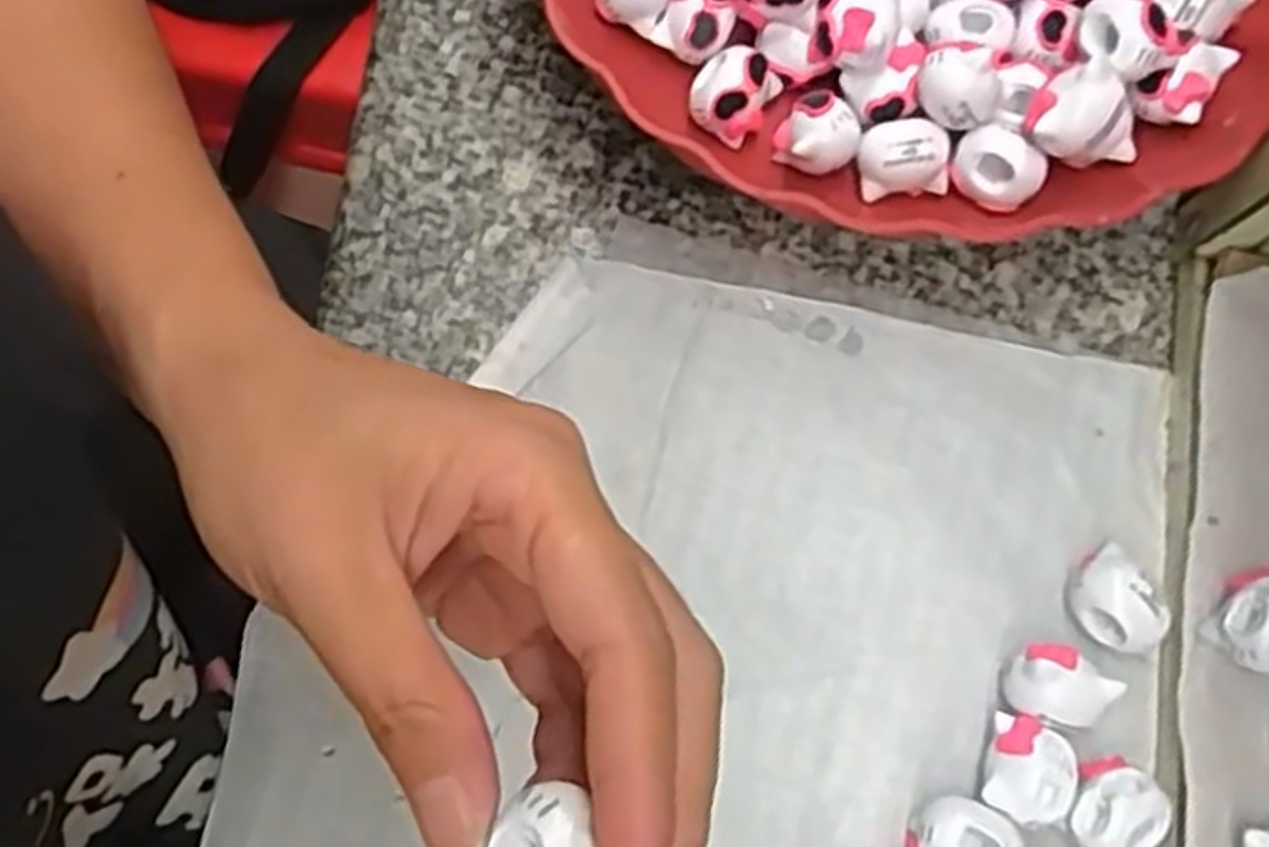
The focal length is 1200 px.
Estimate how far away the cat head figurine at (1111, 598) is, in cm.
31.8
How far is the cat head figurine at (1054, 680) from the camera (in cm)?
31.2
